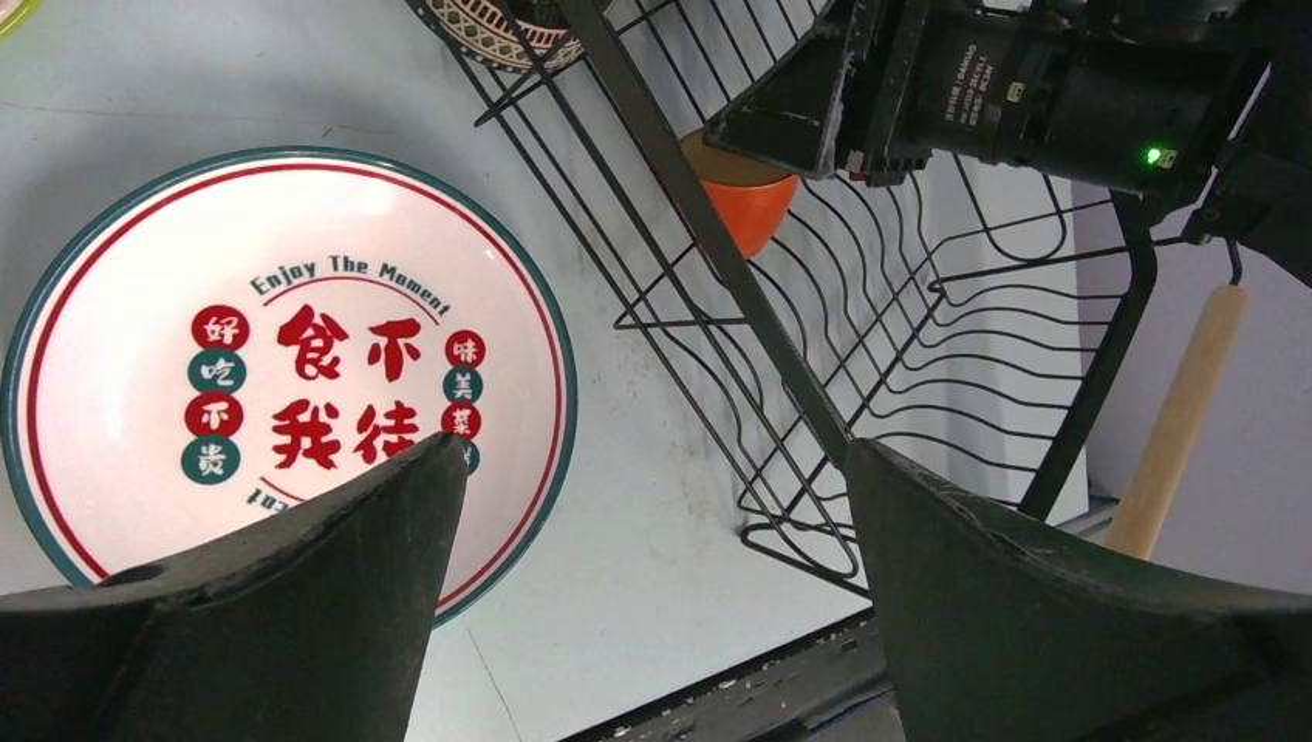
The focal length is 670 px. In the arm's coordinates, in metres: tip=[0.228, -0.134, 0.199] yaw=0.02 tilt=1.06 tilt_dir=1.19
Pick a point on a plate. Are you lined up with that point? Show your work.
Plate: at (293, 316)
Spot straight below the gripper: (412, 428)
Gap right in the picture ≈ -0.052 m
Gap up in the picture ≈ 0.046 m
Picture right, in the arm's axes = (cos(yaw), sin(yaw)) = (cos(0.02), sin(0.02)) = (1.000, 0.020)
Picture up, in the arm's axes = (-sin(yaw), cos(yaw)) = (-0.020, 1.000)
Move = gap right · picture right + gap up · picture up = -0.052 · (1.000, 0.020) + 0.046 · (-0.020, 1.000) = (-0.053, 0.045) m
Goal = tip + move = (0.228, -0.134) + (-0.053, 0.045) = (0.175, -0.089) m
Length of the move = √((-0.053)² + 0.045²) = 0.070 m
Lined up (within 0.02 m)? 0.070 ≥ 0.02, so no
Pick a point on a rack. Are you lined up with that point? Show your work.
Rack: at (908, 331)
Spot straight below the gripper: (412, 428)
Gap right in the picture ≈ 0.369 m
Gap up in the picture ≈ 0.067 m
Picture right, in the arm's axes = (cos(yaw), sin(yaw)) = (cos(0.02), sin(0.02)) = (1.000, 0.020)
Picture up, in the arm's axes = (-sin(yaw), cos(yaw)) = (-0.020, 1.000)
Move = gap right · picture right + gap up · picture up = 0.369 · (1.000, 0.020) + 0.067 · (-0.020, 1.000) = (0.368, 0.074) m
Goal = tip + move = (0.228, -0.134) + (0.368, 0.074) = (0.596, -0.060) m
Length of the move = √(0.368² + 0.074²) = 0.375 m
Lined up (within 0.02 m)? 0.375 ≥ 0.02, so no
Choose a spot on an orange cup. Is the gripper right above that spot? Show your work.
Orange cup: at (749, 186)
Spot straight below the gripper: (412, 428)
Gap right in the picture ≈ 0.135 m
Gap up in the picture ≈ 0.117 m
Picture right, in the arm's axes = (cos(yaw), sin(yaw)) = (cos(0.02), sin(0.02)) = (1.000, 0.020)
Picture up, in the arm's axes = (-sin(yaw), cos(yaw)) = (-0.020, 1.000)
Move = gap right · picture right + gap up · picture up = 0.135 · (1.000, 0.020) + 0.117 · (-0.020, 1.000) = (0.133, 0.120) m
Goal = tip + move = (0.228, -0.134) + (0.133, 0.120) = (0.361, -0.014) m
Length of the move = √(0.133² + 0.120²) = 0.179 m
Lined up (within 0.02 m)? 0.179 ≥ 0.02, so no
